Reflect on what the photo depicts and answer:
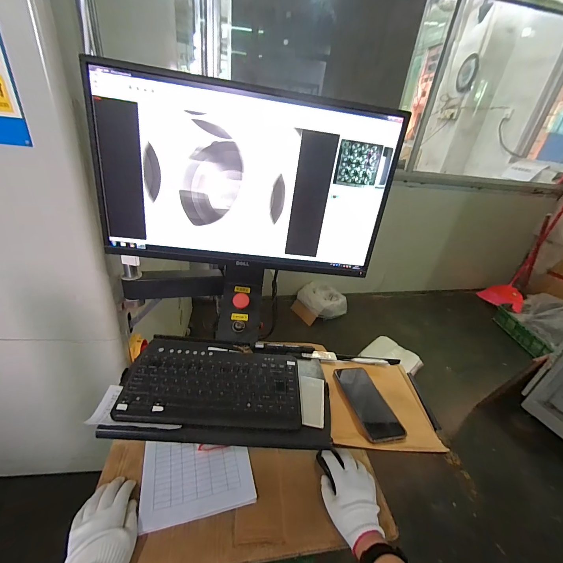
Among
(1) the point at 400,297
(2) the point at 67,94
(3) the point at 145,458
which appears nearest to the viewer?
(2) the point at 67,94

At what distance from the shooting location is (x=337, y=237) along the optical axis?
23.80 inches

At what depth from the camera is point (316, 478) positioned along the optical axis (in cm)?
60.1

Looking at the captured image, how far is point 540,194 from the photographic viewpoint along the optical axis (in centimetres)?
199.3

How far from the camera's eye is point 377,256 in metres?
2.461

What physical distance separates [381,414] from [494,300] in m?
2.430

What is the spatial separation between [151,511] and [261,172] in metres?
0.656

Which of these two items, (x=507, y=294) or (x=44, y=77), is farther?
(x=507, y=294)

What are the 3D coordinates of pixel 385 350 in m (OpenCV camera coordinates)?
(0.576, 0.382, 1.578)

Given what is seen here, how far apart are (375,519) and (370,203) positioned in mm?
596

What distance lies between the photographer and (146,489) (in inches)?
21.57

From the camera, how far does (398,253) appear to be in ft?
8.021

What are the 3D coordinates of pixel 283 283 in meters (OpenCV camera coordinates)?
(0.017, 0.014, 2.167)

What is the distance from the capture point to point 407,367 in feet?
4.876

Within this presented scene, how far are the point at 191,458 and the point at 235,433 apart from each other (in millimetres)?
211

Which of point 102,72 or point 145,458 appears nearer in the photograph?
point 102,72

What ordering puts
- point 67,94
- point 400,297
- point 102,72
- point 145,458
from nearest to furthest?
point 102,72, point 67,94, point 145,458, point 400,297

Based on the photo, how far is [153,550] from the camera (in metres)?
0.483

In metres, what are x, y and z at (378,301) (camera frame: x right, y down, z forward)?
(0.722, 0.145, 2.114)

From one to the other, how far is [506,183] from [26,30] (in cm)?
253.1

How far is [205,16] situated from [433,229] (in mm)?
2024

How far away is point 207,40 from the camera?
1.423 meters
